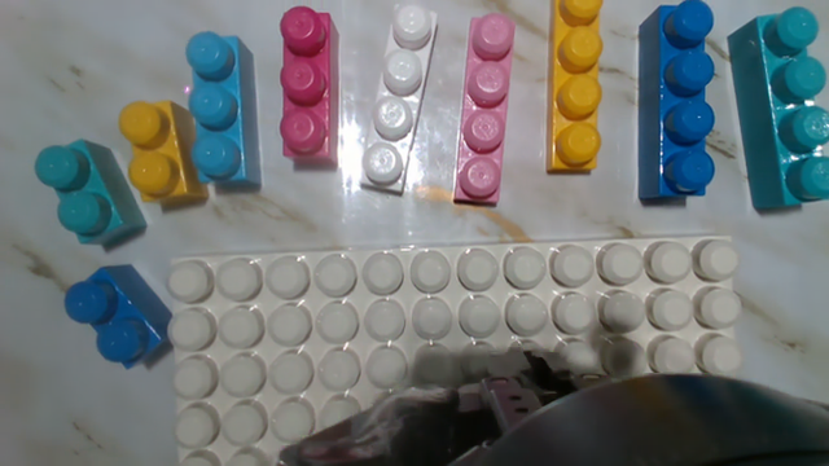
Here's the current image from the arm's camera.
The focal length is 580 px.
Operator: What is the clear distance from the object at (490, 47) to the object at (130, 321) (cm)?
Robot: 21.3
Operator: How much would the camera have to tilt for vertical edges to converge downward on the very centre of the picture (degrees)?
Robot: 2
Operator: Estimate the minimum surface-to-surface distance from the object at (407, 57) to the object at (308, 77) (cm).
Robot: 1.9
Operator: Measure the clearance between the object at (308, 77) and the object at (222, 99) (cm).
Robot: 2.4
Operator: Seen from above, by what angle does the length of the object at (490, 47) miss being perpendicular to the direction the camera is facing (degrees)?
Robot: 84
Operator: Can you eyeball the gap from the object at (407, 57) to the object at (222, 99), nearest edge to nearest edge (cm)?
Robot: 7.0
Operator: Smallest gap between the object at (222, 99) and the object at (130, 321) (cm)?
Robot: 8.4
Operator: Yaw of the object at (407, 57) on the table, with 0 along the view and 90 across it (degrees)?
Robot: 9
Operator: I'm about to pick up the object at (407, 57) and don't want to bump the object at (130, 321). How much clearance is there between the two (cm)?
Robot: 16.1
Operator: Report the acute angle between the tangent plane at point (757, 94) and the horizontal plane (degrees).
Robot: 88
